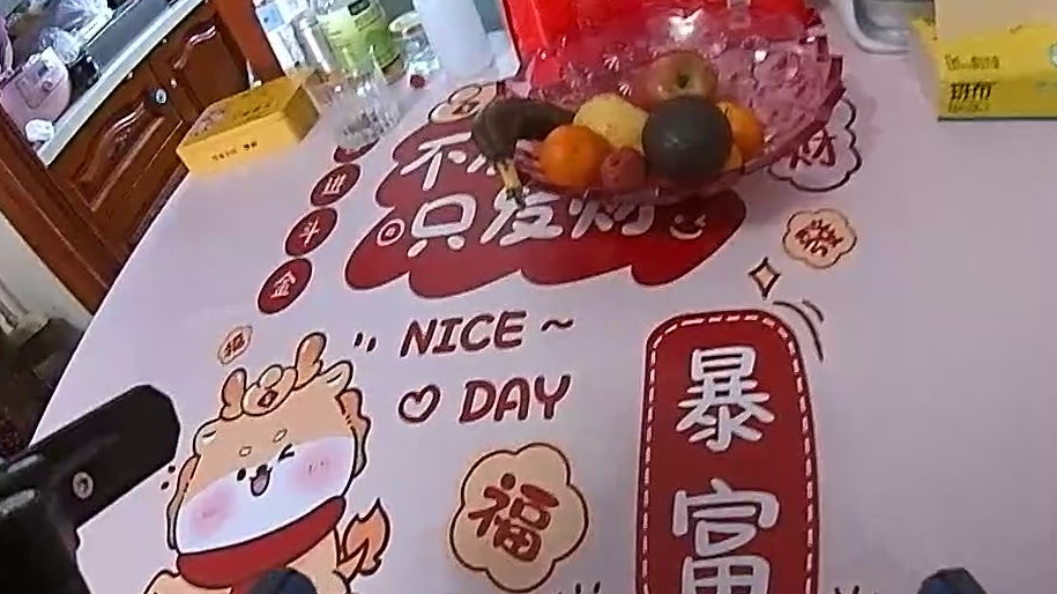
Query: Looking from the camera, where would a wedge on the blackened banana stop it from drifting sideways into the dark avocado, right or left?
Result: Right
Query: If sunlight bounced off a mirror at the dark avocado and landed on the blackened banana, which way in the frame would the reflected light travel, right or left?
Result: Left
